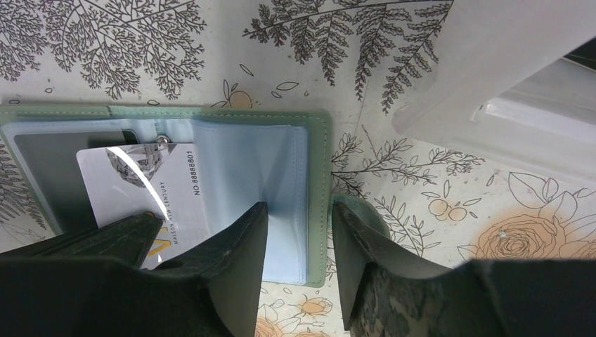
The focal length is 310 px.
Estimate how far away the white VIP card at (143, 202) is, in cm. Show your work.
Physical span ≈ 5.6 cm
Edges: (94, 214), (201, 190)
Apparent span = √((201 - 94)² + (214 - 190)²) = 110 px
Distance from the camera = focal length · physical span / apparent span = 310 · 5.6 / 110 = 15.8 cm
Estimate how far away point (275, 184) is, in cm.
14.3
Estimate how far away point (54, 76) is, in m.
0.136
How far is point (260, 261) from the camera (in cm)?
12.0
